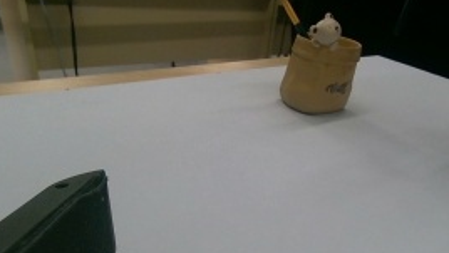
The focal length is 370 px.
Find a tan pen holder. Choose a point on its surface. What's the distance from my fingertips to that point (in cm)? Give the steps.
Where the fingertips would meet: pixel (287, 185), depth ≈ 11.2 cm
Tan pen holder: pixel (315, 87), depth ≈ 40.1 cm
Forward = object depth − fingertip depth = 40.1 − 11.2 = 28.9 cm
Right of the fingertips ≈ 5.7 cm
Down from the fingertips ≈ -10.3 cm
Distance = √(forward² + right² + down²) = √(28.9² + 5.7² + (-10.3)²) = 31.2 cm
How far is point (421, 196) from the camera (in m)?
0.30
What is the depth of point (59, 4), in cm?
135.0
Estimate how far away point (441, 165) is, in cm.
35.4
